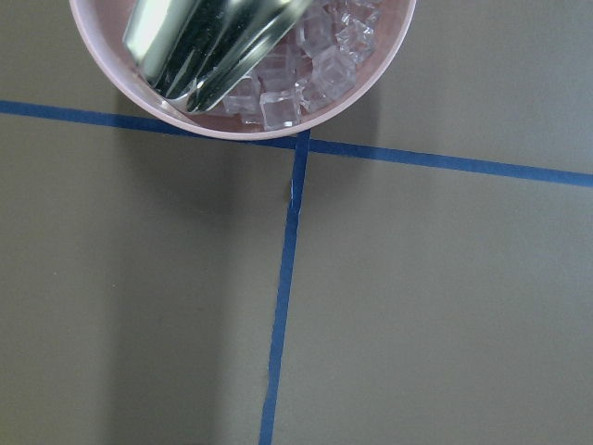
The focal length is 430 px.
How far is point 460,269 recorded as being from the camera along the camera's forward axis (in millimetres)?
344

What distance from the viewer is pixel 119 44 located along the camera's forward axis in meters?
0.27

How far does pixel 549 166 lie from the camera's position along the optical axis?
13.57 inches

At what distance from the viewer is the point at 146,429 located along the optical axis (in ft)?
1.11

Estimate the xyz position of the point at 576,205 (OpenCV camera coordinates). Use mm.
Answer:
(226, -13, 346)

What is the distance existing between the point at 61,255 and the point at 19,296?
4.6 cm

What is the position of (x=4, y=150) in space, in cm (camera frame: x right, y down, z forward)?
(-22.9, -5.5, 33.4)

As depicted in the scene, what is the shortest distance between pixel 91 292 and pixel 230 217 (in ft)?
0.41

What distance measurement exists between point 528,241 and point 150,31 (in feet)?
1.04

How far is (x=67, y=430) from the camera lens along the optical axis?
1.107 ft

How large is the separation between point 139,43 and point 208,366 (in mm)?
239

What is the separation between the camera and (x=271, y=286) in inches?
13.39

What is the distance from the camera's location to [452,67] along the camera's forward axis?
13.43 inches

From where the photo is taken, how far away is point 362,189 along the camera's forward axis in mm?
341

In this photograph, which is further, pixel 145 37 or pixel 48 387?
pixel 48 387

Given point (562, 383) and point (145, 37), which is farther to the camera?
point (562, 383)

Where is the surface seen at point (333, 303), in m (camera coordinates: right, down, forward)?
(0.028, 0.066, 0.341)

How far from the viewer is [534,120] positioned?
1.128 ft

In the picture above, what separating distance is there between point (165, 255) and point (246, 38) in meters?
0.17

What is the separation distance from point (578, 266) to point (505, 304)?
0.222 ft
